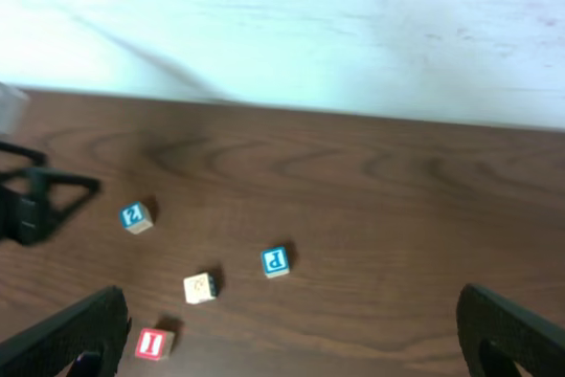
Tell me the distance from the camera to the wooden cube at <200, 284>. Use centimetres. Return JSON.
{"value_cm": 42.3}
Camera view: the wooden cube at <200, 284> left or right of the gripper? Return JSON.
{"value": "left"}
